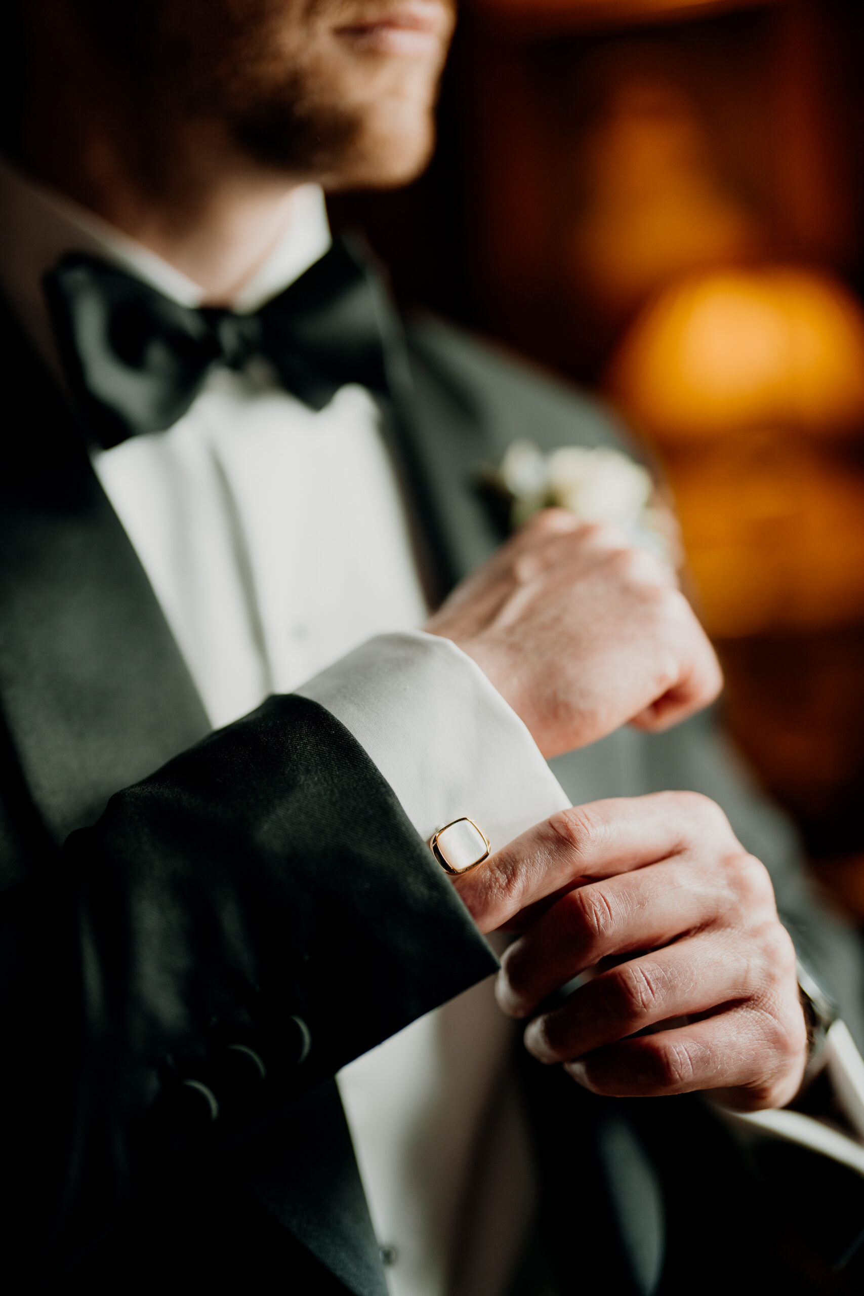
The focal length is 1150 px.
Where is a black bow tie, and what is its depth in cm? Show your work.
Pixel: (184, 343)
Edge pixels: (60, 352), (397, 325)
Size in the image = sqrt((397 - 60)**2 + (352 - 325)**2) = 338 px
Real size ~ 11.8 cm
Depth = focal length * real size / size in the image = 1150 * 11.8 / 338 = 40.1 cm
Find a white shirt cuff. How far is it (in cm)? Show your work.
Pixel: (441, 736)
Edge pixels: (347, 656), (539, 819)
Size in the image = sqrt((539 - 347)**2 + (819 - 656)**2) = 252 px
Real size ~ 6.8 cm
Depth = focal length * real size / size in the image = 1150 * 6.8 / 252 = 31.0 cm
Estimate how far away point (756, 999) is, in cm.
30.8
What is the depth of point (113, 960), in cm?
27.3
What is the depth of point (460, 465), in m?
0.480
